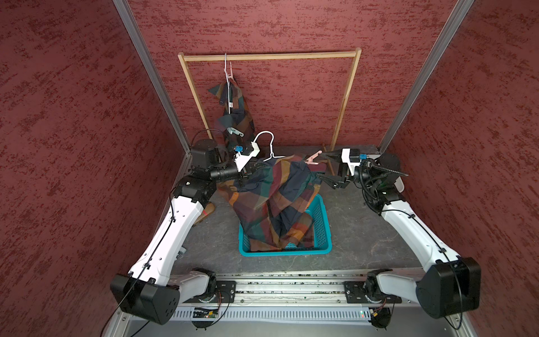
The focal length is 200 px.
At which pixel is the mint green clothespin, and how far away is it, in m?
(231, 130), 0.698 m
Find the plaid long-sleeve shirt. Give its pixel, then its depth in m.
(270, 201), 0.768 m
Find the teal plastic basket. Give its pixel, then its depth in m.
(322, 242), 0.816 m
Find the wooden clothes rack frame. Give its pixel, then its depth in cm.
(355, 54), 69.5 cm
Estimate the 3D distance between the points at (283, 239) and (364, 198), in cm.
39.0
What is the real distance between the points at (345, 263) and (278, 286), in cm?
28.7
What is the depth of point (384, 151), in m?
1.253
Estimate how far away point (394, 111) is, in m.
1.070
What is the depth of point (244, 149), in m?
0.535
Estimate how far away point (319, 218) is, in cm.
87.7
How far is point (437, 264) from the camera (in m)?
0.419
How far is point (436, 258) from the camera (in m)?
0.424
